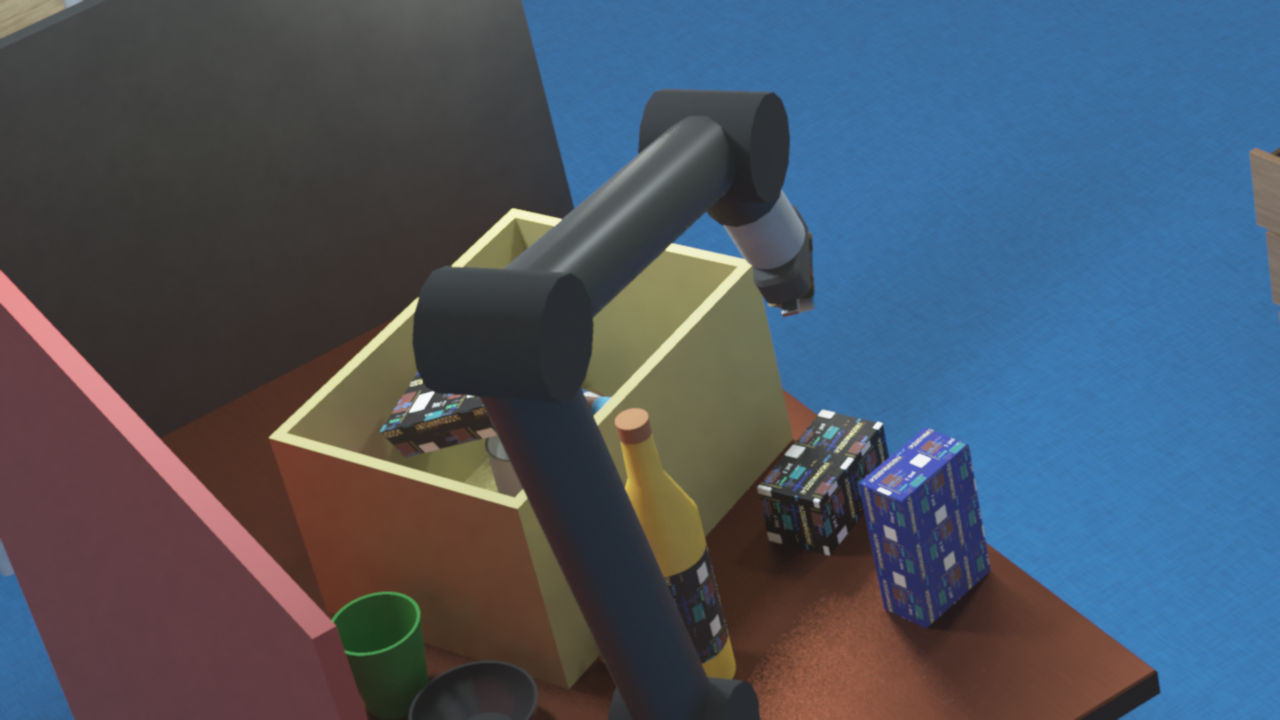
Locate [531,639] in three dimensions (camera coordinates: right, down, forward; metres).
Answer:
(-0.101, 0.261, 2.960)

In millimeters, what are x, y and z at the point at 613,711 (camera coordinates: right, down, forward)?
(-22, 291, 2624)

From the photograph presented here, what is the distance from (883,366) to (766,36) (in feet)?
3.297

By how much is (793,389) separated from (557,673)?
1.651m

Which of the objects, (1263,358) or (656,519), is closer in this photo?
(656,519)

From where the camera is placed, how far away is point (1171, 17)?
5187 mm

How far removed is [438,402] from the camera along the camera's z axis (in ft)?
9.874

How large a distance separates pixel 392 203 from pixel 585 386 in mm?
320

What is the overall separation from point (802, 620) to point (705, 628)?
5.39 inches

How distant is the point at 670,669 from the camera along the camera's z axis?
2536 mm

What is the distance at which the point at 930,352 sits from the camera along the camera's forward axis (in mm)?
4579

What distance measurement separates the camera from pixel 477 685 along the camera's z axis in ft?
9.734

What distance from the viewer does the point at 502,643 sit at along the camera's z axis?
299.3cm

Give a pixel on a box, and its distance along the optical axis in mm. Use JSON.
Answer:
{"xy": [822, 482], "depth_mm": 3038}

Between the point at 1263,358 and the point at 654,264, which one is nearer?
the point at 654,264

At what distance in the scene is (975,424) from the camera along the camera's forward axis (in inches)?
174.13

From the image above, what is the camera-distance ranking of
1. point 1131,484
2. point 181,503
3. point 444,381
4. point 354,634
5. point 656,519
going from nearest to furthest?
point 444,381 → point 181,503 → point 656,519 → point 354,634 → point 1131,484

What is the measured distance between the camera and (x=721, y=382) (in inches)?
121.41
